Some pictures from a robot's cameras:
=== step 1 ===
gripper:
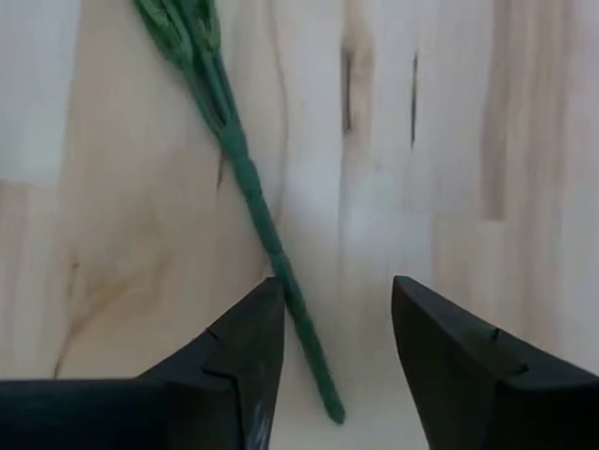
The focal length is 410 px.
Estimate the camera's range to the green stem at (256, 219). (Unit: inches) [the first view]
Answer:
4.6 inches
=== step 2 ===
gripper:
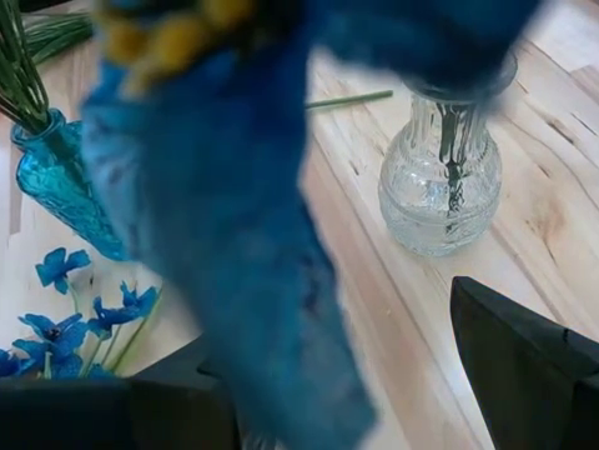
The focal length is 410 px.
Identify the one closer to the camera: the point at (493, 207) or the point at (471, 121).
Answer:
The point at (471, 121)
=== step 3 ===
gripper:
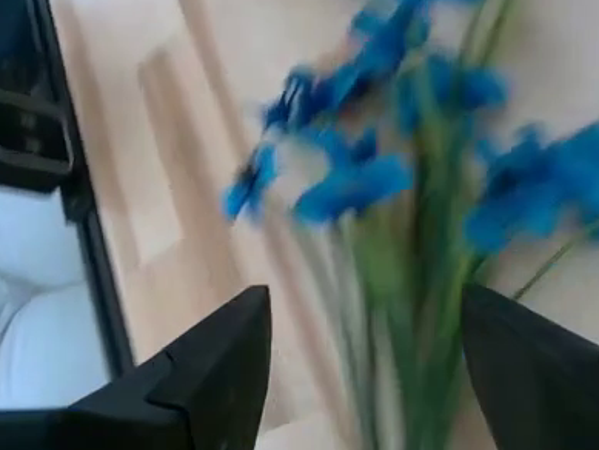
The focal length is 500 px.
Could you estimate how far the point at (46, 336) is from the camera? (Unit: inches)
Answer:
20.9 inches
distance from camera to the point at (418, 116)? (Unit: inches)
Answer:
7.4 inches
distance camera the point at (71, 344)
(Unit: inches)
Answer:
20.5 inches
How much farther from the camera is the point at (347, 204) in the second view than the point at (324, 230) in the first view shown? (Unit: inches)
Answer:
7.5 inches
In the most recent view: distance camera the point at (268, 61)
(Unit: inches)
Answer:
9.6 inches
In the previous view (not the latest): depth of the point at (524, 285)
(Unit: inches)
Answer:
9.8 inches
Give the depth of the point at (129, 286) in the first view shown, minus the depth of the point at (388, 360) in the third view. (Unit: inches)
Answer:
-3.1 inches
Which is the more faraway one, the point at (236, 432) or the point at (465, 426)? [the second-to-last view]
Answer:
The point at (465, 426)
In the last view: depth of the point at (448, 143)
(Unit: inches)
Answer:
7.2 inches
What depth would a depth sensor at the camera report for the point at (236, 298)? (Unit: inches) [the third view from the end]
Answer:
4.5 inches
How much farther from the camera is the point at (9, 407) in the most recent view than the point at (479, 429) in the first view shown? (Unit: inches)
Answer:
17.8 inches
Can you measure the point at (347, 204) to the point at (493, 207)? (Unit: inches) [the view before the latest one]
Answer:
4.2 inches
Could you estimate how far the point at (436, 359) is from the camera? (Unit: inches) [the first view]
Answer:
3.0 inches
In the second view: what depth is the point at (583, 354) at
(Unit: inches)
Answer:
2.4 inches
